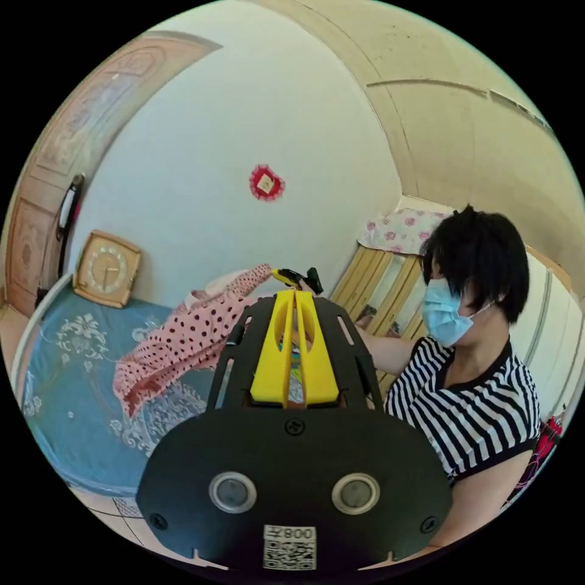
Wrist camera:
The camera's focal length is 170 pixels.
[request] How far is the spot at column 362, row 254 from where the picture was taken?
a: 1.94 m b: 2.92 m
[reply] a
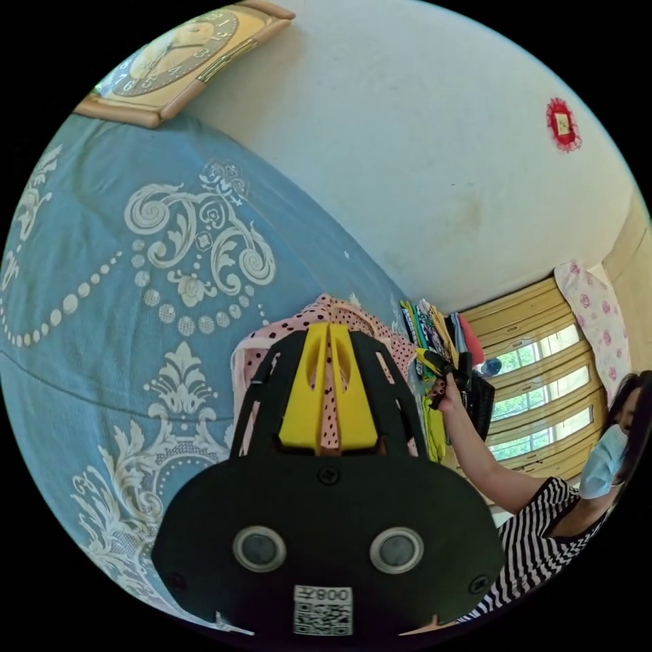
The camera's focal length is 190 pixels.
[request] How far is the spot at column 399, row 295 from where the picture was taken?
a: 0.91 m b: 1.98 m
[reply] a
